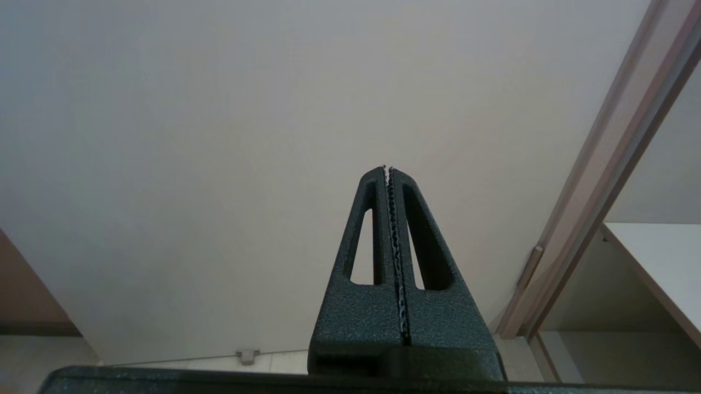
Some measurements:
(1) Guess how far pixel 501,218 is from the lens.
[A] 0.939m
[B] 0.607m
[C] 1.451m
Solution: B
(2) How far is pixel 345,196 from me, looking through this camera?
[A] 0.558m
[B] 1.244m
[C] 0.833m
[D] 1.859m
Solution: A
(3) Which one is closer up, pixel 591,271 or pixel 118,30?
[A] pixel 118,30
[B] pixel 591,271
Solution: A
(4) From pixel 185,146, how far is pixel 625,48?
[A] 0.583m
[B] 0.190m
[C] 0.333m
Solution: A
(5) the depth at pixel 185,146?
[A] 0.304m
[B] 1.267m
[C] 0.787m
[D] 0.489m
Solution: D
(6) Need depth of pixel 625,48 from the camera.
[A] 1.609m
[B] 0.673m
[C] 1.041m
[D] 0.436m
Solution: D
